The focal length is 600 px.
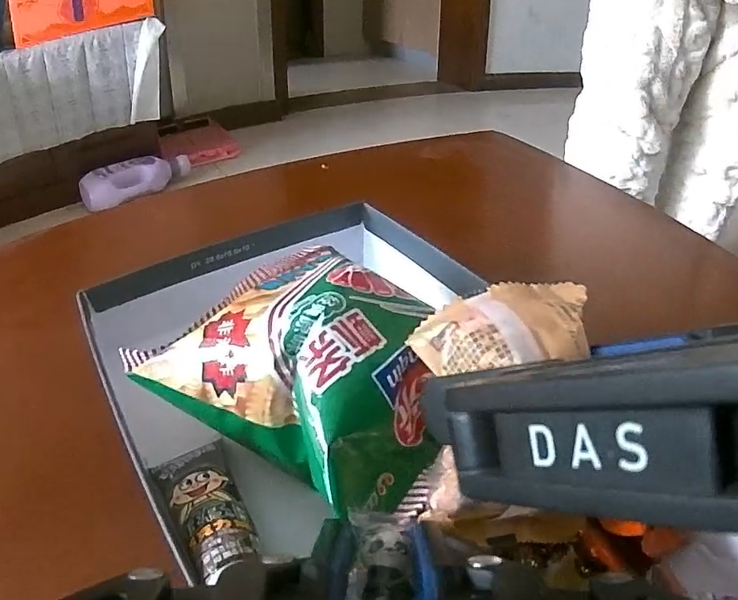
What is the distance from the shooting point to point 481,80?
273.1cm

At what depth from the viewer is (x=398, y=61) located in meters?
3.301

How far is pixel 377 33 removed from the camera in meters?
3.481

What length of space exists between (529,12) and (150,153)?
200.9 cm

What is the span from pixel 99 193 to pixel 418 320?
1618 mm

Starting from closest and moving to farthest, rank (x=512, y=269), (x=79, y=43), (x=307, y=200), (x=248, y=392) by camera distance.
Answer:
(x=248, y=392)
(x=512, y=269)
(x=307, y=200)
(x=79, y=43)

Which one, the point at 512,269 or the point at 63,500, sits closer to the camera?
the point at 63,500

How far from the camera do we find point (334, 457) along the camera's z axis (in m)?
0.154

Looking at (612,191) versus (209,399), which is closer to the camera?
(209,399)

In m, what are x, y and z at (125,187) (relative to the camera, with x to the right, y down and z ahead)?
(-0.694, -0.339, 1.583)

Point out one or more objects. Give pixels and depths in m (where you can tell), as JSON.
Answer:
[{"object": "tan cookie packet", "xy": [503, 337], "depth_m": 0.149}, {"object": "green chip bag", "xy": [302, 370], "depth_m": 0.164}, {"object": "dark-rimmed box", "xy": [237, 257], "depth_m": 0.316}, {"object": "small dark snack stick", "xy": [209, 506]}]

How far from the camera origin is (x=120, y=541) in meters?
0.202

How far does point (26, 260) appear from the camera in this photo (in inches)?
15.83

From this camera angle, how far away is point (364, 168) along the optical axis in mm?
522

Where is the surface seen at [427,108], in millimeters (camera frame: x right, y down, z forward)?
(245, -821, 2426)

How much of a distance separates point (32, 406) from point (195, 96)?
2067mm

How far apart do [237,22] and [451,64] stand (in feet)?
3.878

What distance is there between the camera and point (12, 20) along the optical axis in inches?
52.47
